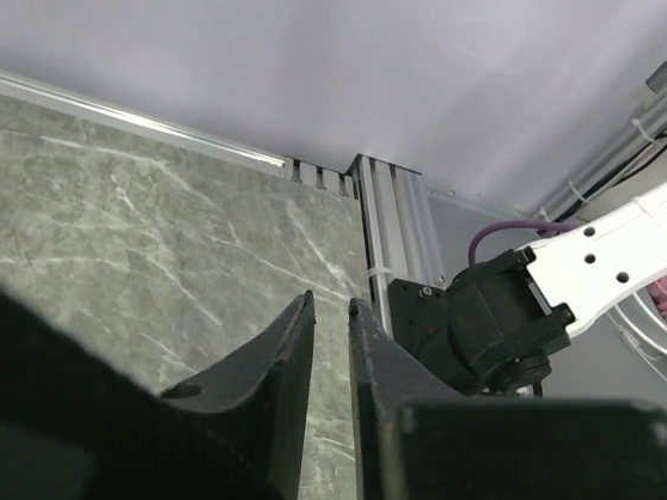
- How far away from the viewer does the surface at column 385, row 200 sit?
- 0.558 metres.
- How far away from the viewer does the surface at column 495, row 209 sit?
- 0.657 metres.
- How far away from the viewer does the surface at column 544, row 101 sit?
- 0.548 metres.
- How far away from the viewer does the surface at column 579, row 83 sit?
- 0.533 metres.
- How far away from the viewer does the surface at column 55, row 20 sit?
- 0.445 metres.
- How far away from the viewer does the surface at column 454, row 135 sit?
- 0.578 metres.
